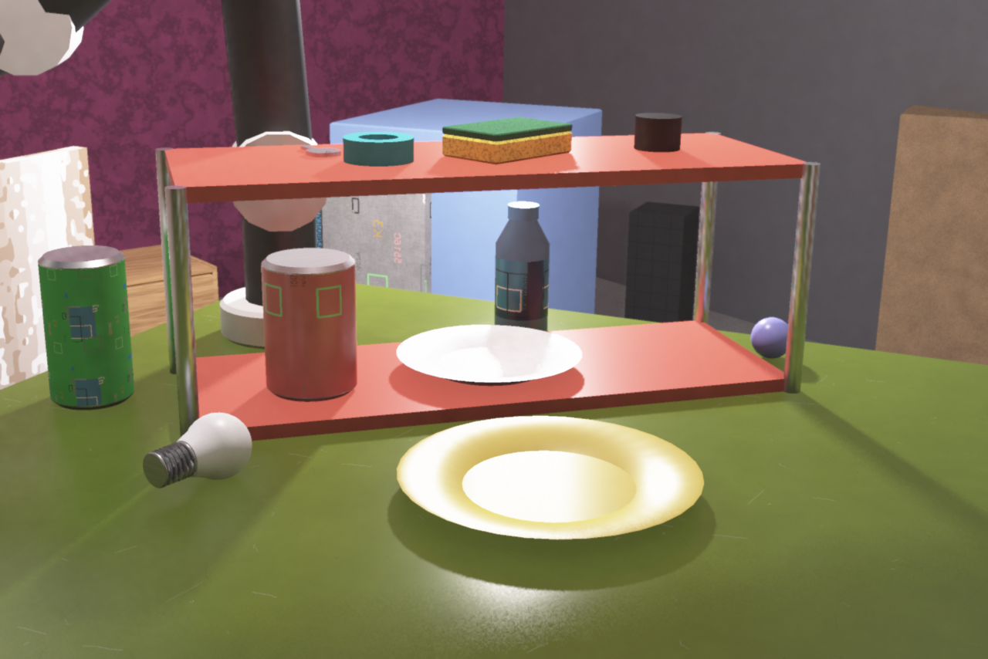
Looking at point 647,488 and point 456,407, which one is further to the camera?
point 456,407

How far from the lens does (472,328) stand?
1149 mm

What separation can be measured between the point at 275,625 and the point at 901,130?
3.343 m

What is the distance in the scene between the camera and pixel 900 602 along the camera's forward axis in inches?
28.53

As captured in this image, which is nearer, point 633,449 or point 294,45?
point 633,449

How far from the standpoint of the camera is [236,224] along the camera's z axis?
4.764m

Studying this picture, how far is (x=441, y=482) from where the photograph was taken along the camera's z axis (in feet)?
2.804

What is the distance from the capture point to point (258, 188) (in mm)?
895

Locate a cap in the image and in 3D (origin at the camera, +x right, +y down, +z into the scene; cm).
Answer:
(658, 132), at (13.8, -16.6, 105.7)

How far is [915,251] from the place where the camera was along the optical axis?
147.45 inches

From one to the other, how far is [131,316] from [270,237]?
4.139 feet

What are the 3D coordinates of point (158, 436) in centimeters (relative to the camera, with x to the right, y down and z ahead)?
(-25.5, 8.1, 95.4)

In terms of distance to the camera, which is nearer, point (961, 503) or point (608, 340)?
point (961, 503)

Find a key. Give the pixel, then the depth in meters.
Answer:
[321, 151], 1.018 meters

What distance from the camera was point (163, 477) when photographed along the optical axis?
2.719 feet

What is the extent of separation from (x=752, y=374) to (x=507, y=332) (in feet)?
0.731

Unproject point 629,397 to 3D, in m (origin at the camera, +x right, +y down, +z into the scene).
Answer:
(0.111, 0.055, 1.030)

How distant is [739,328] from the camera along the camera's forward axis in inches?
176.77

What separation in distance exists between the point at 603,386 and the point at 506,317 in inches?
7.83
